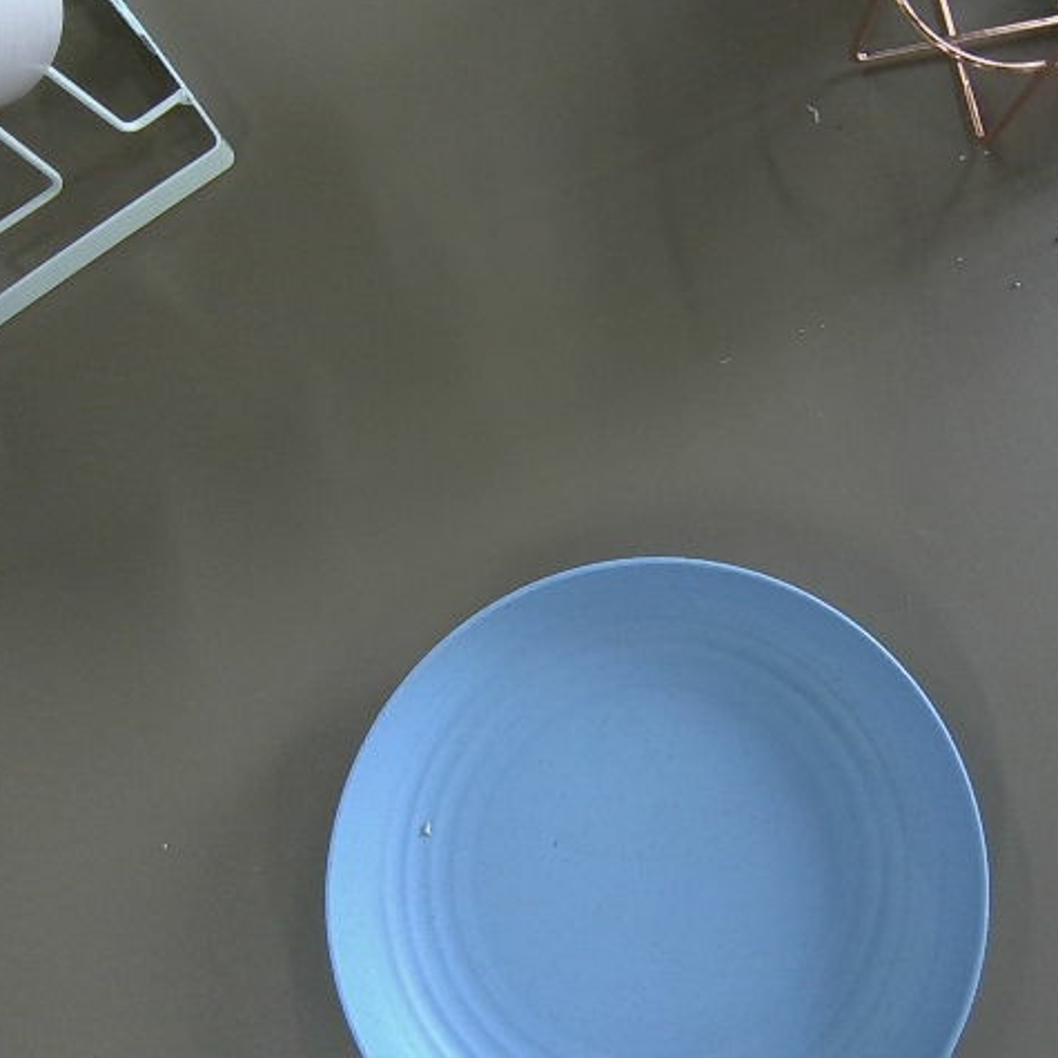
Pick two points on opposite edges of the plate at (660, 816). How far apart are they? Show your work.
Physical size ~ 21.9 cm
Edges: (339, 807), (978, 807)
Size in the image = 978 - 339 = 639 px
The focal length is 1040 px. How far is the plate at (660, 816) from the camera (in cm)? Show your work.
Distance from the camera = focal length * physical size / size in the image = 1040 * 21.9 / 639 = 35.6 cm
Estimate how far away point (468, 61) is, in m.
0.406
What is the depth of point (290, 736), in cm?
38.0
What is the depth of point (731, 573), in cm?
36.4
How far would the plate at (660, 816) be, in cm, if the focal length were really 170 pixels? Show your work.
Distance from the camera = focal length * physical size / size in the image = 170 * 21.9 / 639 = 5.8 cm
